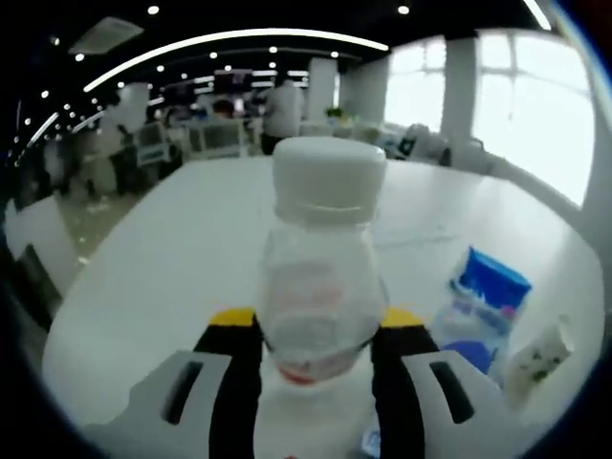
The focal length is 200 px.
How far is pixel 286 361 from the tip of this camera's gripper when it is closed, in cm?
4.7

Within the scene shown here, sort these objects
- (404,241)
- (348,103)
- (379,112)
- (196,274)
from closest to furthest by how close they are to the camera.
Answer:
1. (196,274)
2. (404,241)
3. (379,112)
4. (348,103)

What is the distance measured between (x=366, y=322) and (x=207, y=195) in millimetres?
462

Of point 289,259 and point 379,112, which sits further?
point 379,112

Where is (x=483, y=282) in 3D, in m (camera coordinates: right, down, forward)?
(0.242, 0.083, 0.206)

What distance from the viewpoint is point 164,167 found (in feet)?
7.039

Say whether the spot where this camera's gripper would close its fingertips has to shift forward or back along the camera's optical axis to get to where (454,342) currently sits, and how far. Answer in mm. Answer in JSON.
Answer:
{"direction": "forward", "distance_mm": 19}

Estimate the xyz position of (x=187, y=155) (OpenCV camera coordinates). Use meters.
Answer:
(-1.821, -1.003, 2.412)

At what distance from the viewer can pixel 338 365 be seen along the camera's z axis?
0.082 metres

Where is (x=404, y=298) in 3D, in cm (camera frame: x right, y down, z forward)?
(10.8, 8.9, 21.5)

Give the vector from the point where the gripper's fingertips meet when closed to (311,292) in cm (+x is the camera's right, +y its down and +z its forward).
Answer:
(0.2, -2.9, -6.1)

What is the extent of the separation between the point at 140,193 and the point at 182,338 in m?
3.186

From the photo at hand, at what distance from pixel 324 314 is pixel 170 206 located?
0.461 meters

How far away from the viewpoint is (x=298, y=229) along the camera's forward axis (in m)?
0.061

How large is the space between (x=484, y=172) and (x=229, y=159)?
1.688 meters

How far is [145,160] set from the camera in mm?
1785

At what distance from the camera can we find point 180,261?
23.9 cm

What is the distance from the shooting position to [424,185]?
59.8cm

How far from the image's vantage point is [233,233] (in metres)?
0.307

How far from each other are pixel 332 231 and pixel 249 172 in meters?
0.579

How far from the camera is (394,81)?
3.149 meters

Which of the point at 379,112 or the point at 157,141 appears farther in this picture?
the point at 379,112

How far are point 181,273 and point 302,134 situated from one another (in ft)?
8.729

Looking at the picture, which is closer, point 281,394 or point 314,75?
point 281,394

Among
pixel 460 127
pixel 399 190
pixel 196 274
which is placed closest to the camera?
pixel 196 274

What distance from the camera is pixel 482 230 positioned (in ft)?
1.202

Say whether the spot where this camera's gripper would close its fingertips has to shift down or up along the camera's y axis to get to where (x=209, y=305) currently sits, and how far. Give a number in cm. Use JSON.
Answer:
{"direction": "down", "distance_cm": 3.8}
